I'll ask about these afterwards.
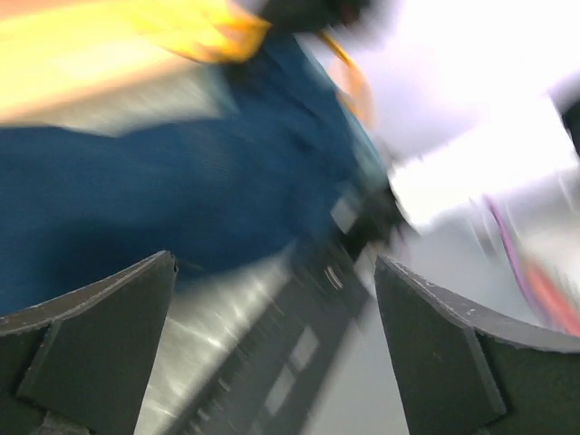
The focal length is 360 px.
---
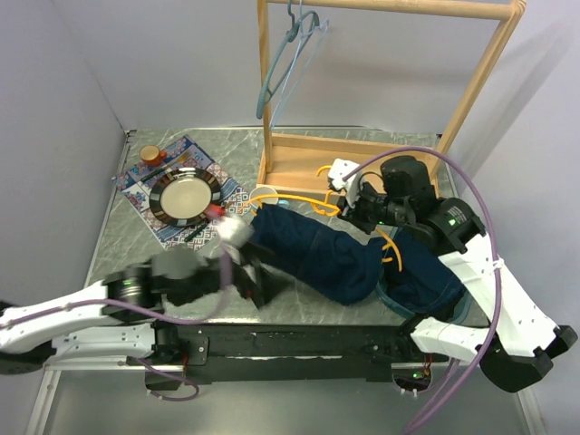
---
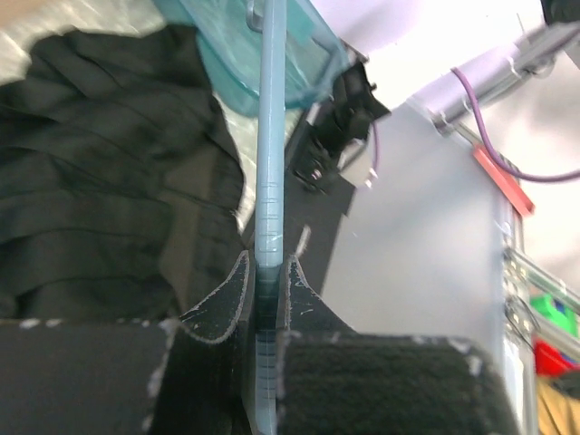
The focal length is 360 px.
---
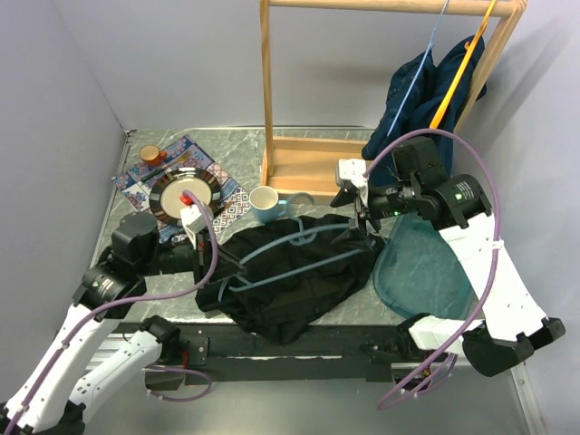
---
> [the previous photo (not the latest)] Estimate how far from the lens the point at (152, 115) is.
38.3 centimeters.
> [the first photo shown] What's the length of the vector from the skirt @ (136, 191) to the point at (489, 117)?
Roughly 63.9 centimeters.
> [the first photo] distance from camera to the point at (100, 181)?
22.1 centimeters from the camera.
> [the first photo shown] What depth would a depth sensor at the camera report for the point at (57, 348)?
Somewhere near 7.4 centimeters.
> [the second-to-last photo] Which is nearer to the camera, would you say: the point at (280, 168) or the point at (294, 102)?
The point at (280, 168) is nearer.
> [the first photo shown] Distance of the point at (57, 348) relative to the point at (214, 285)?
Looks like 40.4 centimeters.
